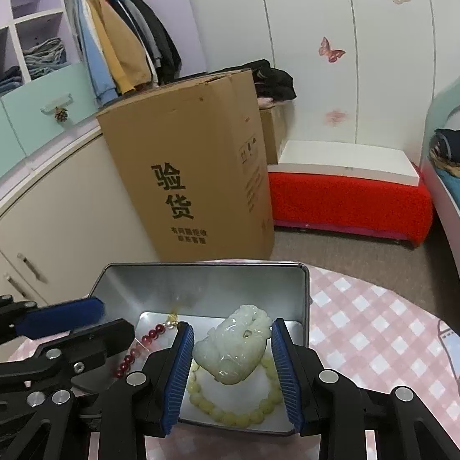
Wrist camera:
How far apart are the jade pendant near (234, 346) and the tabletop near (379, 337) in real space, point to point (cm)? Estimated: 12.3cm.
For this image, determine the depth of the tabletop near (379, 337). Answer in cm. Roughly 16.8cm from the viewpoint.
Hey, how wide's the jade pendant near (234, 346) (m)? I'd estimate 0.028m.
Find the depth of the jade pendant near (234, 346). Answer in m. 0.121m from the camera.
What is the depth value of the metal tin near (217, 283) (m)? Around 0.171m.
